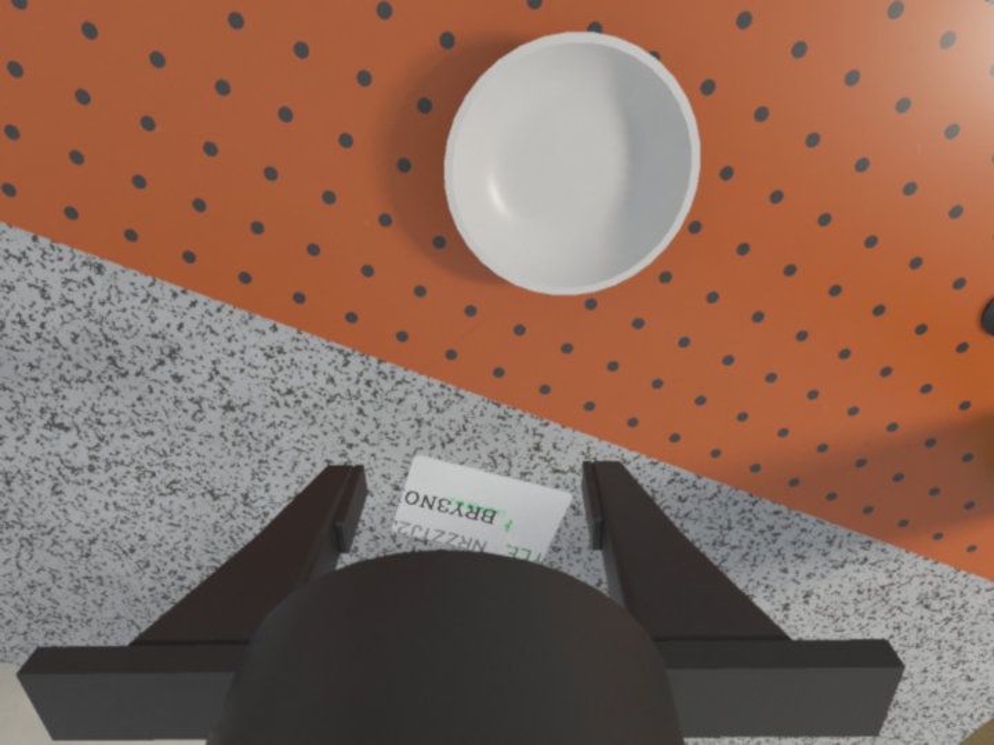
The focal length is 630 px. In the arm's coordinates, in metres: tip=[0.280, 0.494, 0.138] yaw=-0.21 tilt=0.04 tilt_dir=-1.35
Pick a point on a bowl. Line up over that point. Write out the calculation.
Bowl: at (572, 163)
Spot straight below the gripper: (483, 275)
Offset right in the picture ≈ 0.037 m
Offset up in the picture ≈ 0.047 m
Picture right, in the arm's axes = (cos(yaw), sin(yaw)) = (cos(-0.21), sin(-0.21)) = (0.978, -0.208)
Picture up, in the arm's axes = (-sin(yaw), cos(yaw)) = (0.208, 0.978)
Move = offset right * picture right + offset up * picture up = 0.037 * (0.978, -0.208) + 0.047 * (0.208, 0.978) = (0.046, 0.038) m
New position = tip + move = (0.280, 0.494) + (0.046, 0.038) = (0.326, 0.532) m
Distance to move = sqrt(0.046^2 + 0.038^2) = 0.060 m
Lined up before the move (within 0.02 m)? 0.060 >= 0.02, so no
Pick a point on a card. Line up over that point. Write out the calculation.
Card: at (479, 509)
Spot straight below the gripper: (483, 275)
Offset right in the picture ≈ -0.007 m
Offset up in the picture ≈ -0.131 m
Picture right, in the arm's axes = (cos(yaw), sin(yaw)) = (cos(-0.21), sin(-0.21)) = (0.978, -0.208)
Picture up, in the arm's axes = (-sin(yaw), cos(yaw)) = (0.208, 0.978)
Move = offset right * picture right + offset up * picture up = -0.007 * (0.978, -0.208) + (-0.131) * (0.208, 0.978) = (-0.034, -0.127) m
New position = tip + move = (0.280, 0.494) + (-0.034, -0.127) = (0.246, 0.367) m
Distance to move = sqrt((-0.034)^2 + (-0.127)^2) = 0.131 m
Lined up before the move (within 0.02 m)? 0.131 >= 0.02, so no
